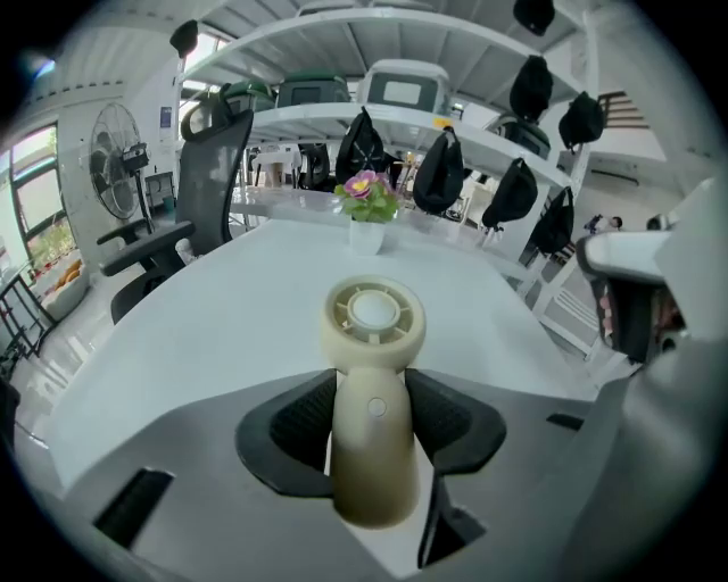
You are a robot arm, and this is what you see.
[request] The spot at (408, 213) is how far from the camera?
[reply] approx. 0.935 meters
[request] Which lies at a shorter distance from the camera: the spot at (464, 276) or the spot at (291, 370)?
[reply] the spot at (291, 370)
[request] Depth reading at the spot at (304, 414)?
[reply] approx. 0.071 meters
[request] Tell me the distance from the viewpoint to the spot at (307, 354).
[reply] approx. 0.153 meters
[request] What is the depth value of the spot at (344, 251)?
[reply] approx. 0.334 meters
[request] For this image, determine the depth of the spot at (234, 271).
[reply] approx. 0.231 meters
[request] What is the true 3D distance from the spot at (344, 251) to the spot at (408, 213)?
[reply] approx. 0.759 meters
